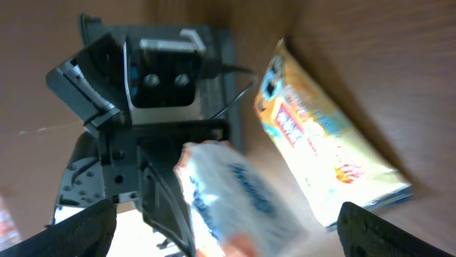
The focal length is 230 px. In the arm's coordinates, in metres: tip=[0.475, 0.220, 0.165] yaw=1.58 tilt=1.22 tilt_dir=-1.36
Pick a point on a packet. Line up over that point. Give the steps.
Packet: at (343, 172)
Where the gripper would land: right of the image
Offset right in the image ≈ -0.061 m
Offset up in the image ≈ -0.090 m
Image right, in the arm's axes = (cos(yaw), sin(yaw)) = (cos(1.58), sin(1.58)) = (-0.009, 1.000)
Image up, in the arm's axes = (-sin(yaw), cos(yaw)) = (-1.000, -0.009)
Move = offset right × image right + offset up × image up = -0.061 × (-0.009, 1.000) + (-0.090) × (-1.000, -0.009) = (0.091, -0.060) m
Goal = tip + move = (0.475, 0.220) + (0.091, -0.060) = (0.566, 0.160) m
Distance to move = √(0.091² + (-0.060)²) = 0.109 m
Lined up before moving (within 0.02 m)? 0.109 ≥ 0.02, so no
